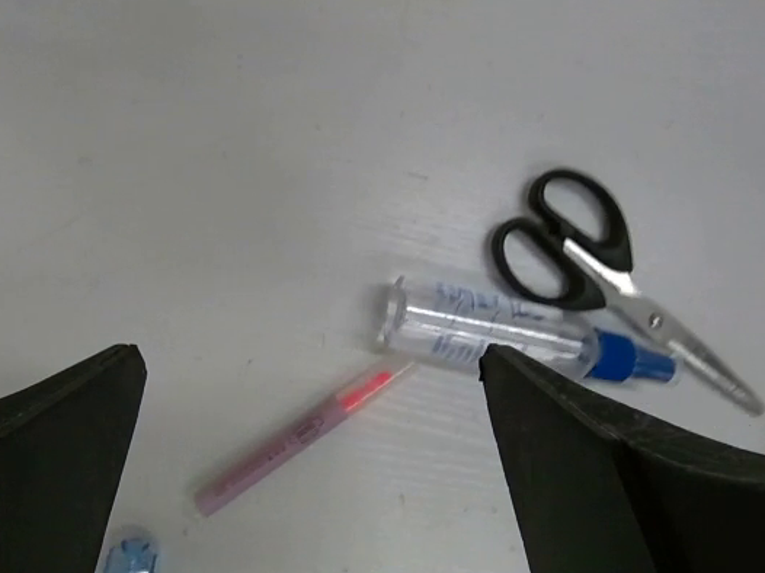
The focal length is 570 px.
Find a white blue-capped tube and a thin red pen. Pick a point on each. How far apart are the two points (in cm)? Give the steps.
White blue-capped tube: at (490, 327), depth: about 24.0 cm
Thin red pen: at (301, 437), depth: about 25.3 cm
Difference across the image: about 9.4 cm
Depth difference = 25.3 - 24.0 = 1.3 cm
Total distance = sqrt(difference across the image^2 + depth difference^2) = sqrt(9.4^2 + 1.3^2) = 9.5 cm
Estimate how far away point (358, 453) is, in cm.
25.8
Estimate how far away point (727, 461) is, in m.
0.07
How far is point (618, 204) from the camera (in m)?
0.27
